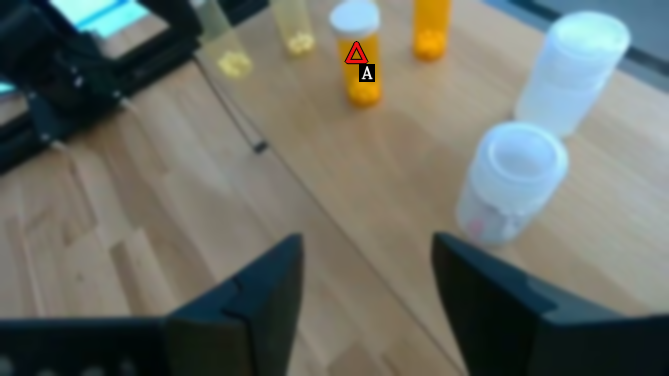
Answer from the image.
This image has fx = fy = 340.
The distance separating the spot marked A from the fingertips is 5 in.
